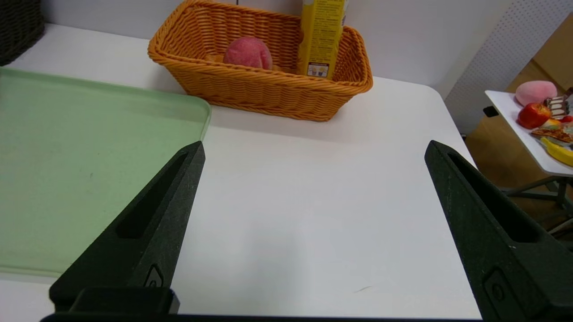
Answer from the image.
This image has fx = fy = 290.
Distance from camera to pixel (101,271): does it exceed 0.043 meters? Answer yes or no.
yes

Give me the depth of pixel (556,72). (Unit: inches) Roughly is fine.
about 102 inches

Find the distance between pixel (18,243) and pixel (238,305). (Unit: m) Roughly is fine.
about 0.21 meters

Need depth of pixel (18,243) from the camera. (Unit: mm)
about 265 millimeters

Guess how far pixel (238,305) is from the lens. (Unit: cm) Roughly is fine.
about 26 centimeters

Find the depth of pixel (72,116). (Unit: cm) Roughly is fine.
about 38 centimeters

